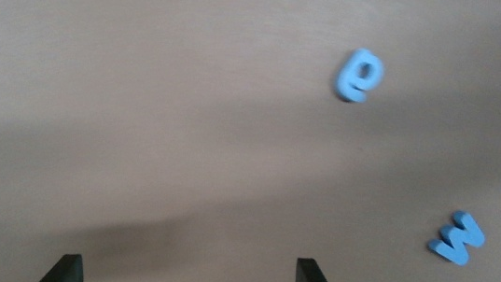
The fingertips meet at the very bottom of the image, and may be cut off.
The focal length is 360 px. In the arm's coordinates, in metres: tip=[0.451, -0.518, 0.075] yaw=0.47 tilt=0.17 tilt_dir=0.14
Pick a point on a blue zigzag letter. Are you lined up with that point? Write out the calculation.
Blue zigzag letter: pixel (453, 250)
Where the gripper would land: (177, 213)
Gap right in the image ~ 0.213 m
Gap up in the image ~ -0.046 m
Image right, in the arm's axes = (cos(yaw), sin(yaw)) = (cos(0.47), sin(0.47)) = (0.892, 0.453)
Image up, in the arm's axes = (-sin(yaw), cos(yaw)) = (-0.453, 0.892)
Move = gap right * image right + gap up * image up = 0.213 * (0.892, 0.453) + (-0.046) * (-0.453, 0.892) = (0.211, 0.055) m
Target = tip + move = (0.451, -0.518) + (0.211, 0.055) = (0.662, -0.463) m
Length of the move = sqrt(0.211**2 + 0.055**2) = 0.218 m
Lined up (within 0.02 m)? 0.218 >= 0.02, so no
